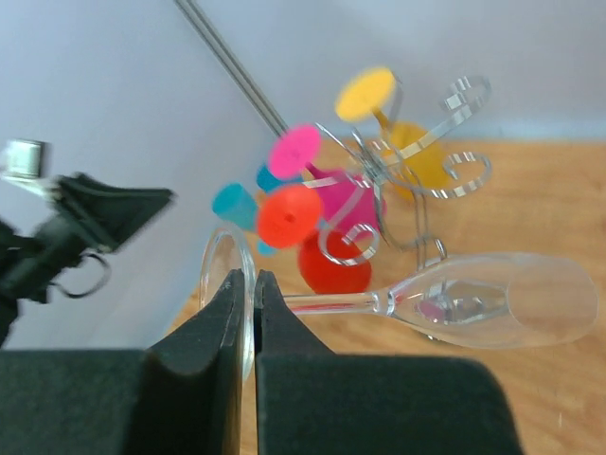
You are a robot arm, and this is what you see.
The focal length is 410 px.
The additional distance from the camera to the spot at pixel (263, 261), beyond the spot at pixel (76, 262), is 45.1 cm.
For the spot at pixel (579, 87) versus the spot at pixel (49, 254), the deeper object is the spot at pixel (579, 87).
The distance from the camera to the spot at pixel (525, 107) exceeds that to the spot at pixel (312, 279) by 22.5 cm.
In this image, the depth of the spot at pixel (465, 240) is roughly 68.8 cm.
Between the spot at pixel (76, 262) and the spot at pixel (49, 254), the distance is 3.1 cm.
